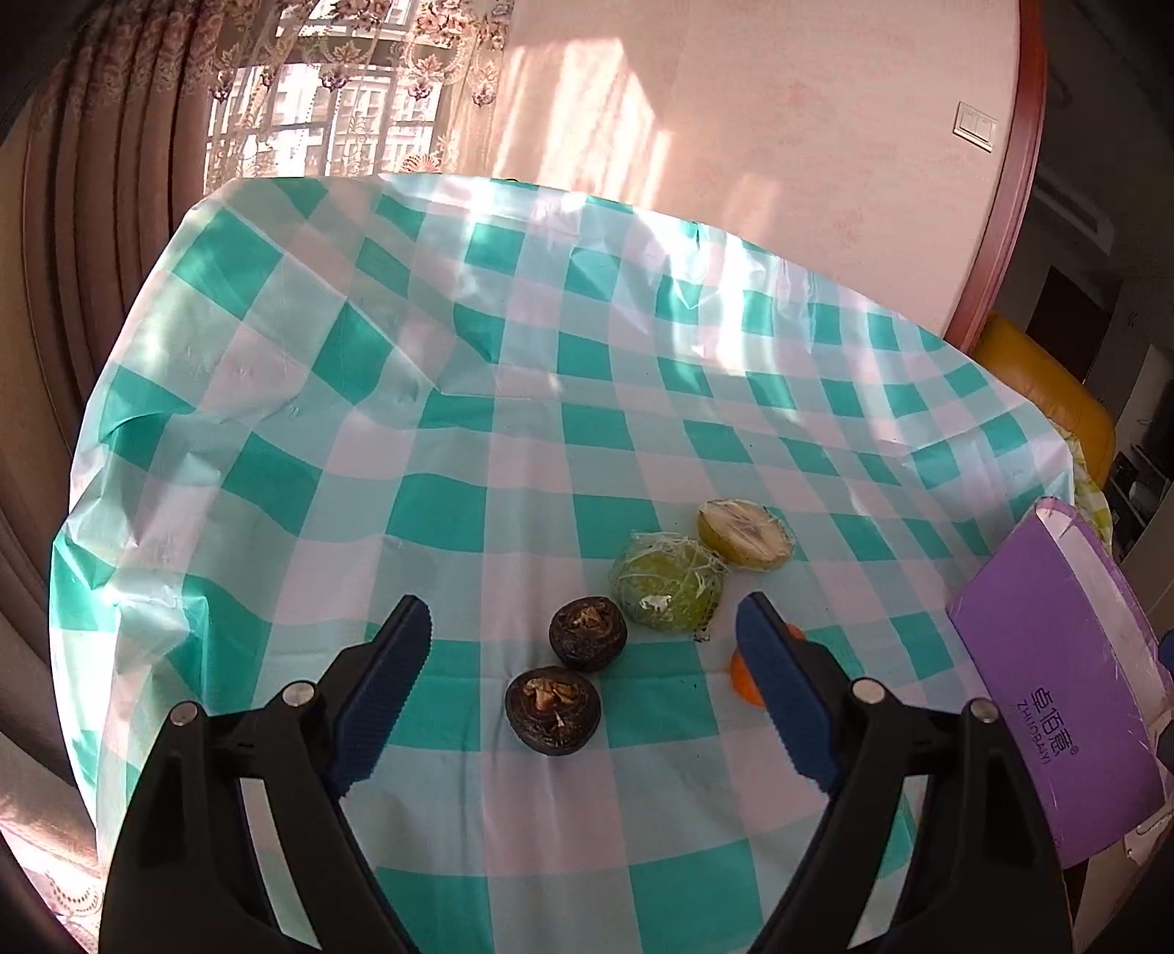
[INFO] the green fruit at (666, 581) aperture needed: 6 cm.
[INFO] farther from camera (the dark brown fruit at (552, 707) vs the green fruit at (666, 581)): The green fruit.
